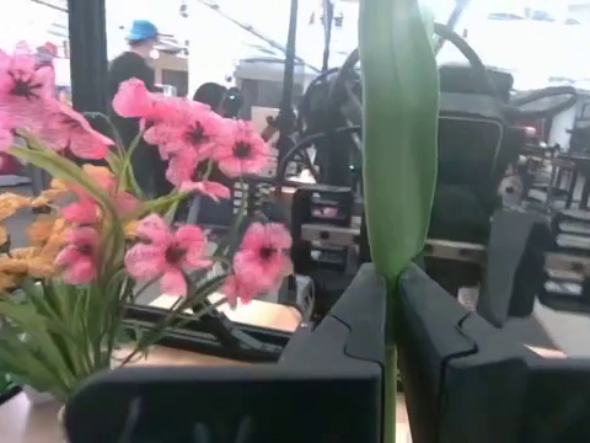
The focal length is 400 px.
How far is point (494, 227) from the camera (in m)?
0.21
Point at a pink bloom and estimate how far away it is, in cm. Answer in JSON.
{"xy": [169, 252], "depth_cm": 16.7}
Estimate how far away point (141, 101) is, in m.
0.19
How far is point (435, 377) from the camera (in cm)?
6.7
